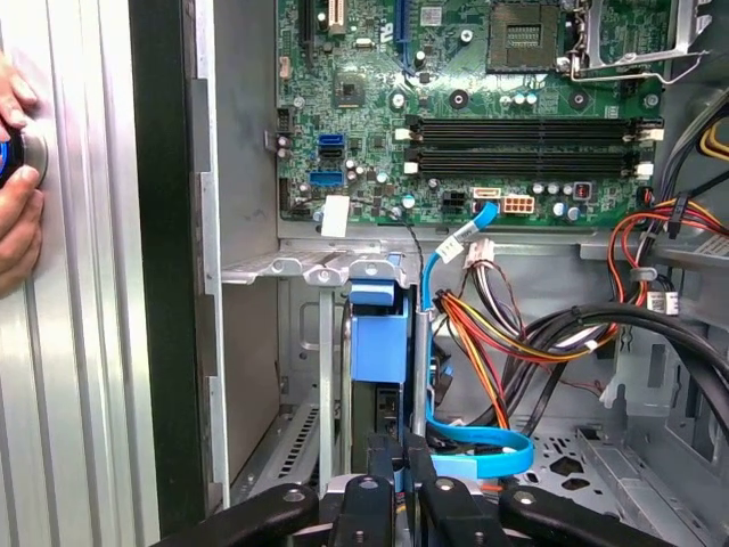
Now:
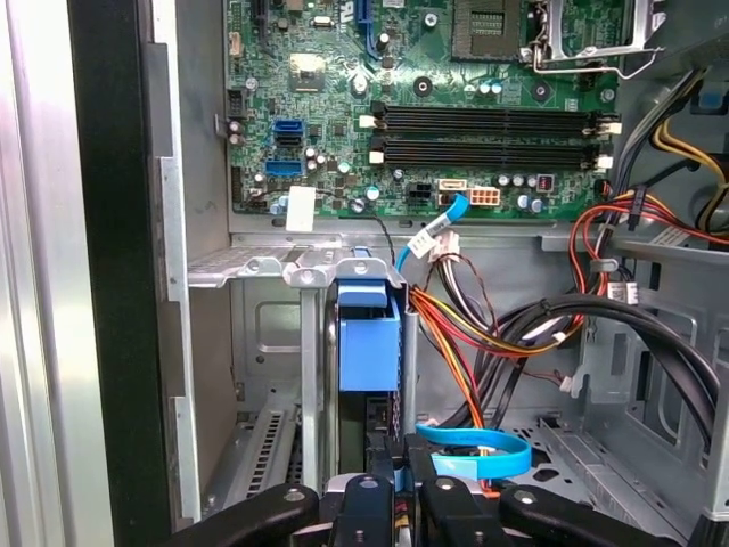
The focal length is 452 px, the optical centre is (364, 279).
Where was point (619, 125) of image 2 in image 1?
[661, 132]
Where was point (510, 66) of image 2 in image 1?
[547, 76]
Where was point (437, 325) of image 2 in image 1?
[465, 329]
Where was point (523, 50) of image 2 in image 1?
[560, 60]
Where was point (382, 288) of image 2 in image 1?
[390, 288]
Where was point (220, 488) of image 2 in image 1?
[257, 468]
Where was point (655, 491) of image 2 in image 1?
[693, 510]
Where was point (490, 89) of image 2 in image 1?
[525, 99]
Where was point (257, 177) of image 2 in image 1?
[302, 187]
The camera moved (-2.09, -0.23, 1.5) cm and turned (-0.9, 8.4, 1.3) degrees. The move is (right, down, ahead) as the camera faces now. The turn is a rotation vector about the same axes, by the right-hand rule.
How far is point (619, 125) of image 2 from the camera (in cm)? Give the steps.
In image 1: (661, 132)
Lens distortion: small
With the camera's turn undone = (661, 132) rotated by (0.9, -8.4, -1.3) degrees = (572, 130)
Disparity in x = 572 - 619 = -47 px
Pixels from centre = 572 - 364 = 208 px
Depth = (focal length * move right - pixels from centre * move ahead) / disparity = (452 * (-2.09) - 208 * 1.5) / (-47) = (-944.68 - 312) / (-47) = -1256.68 / (-47) = 26.7 cm
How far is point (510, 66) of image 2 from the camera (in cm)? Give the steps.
In image 1: (547, 76)
Lens distortion: small
With the camera's turn undone = (547, 76) rotated by (0.9, -8.4, -1.3) degrees = (470, 74)
Disparity in x = 470 - 510 = -40 px
Pixels from centre = 470 - 364 = 106 px
Depth = (focal length * move right - pixels from centre * move ahead) / disparity = (452 * (-2.09) - 106 * 1.5) / (-40) = (-944.68 - 159) / (-40) = -1103.68 / (-40) = 27.6 cm
